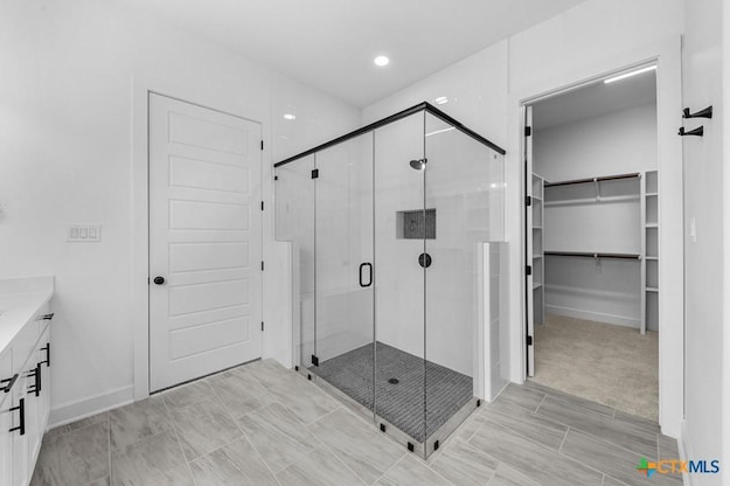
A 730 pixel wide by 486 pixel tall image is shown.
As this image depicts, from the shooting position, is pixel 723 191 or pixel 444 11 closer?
pixel 723 191

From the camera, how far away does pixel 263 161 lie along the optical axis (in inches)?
119

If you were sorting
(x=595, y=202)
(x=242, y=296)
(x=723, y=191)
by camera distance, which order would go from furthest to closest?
(x=595, y=202) → (x=242, y=296) → (x=723, y=191)

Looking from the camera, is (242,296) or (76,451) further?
(242,296)

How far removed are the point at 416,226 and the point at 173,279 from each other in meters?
2.05

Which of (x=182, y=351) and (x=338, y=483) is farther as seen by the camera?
(x=182, y=351)

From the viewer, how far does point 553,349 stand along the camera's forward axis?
3342mm

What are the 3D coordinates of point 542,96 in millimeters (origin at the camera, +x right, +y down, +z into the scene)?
(1462, -1209, 2490)

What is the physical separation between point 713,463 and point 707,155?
113 cm

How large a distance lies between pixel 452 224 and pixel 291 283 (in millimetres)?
1612

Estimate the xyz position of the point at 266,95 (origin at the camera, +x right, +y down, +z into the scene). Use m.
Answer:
(-1.01, -1.52, 3.08)

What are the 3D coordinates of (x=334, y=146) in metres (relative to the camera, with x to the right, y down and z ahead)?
(-0.26, -0.83, 2.59)

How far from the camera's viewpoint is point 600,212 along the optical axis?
4.46 m

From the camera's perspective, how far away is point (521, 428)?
6.53 feet

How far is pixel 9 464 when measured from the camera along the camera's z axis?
3.66ft

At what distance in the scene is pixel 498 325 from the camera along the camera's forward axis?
249 centimetres

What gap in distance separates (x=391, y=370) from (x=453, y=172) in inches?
65.8

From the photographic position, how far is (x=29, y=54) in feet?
6.30

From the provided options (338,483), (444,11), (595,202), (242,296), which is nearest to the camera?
(338,483)

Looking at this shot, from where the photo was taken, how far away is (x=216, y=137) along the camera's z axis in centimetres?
271

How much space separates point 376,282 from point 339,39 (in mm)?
2179

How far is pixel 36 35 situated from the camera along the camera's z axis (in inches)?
76.4

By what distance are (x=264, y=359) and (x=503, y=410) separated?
220cm
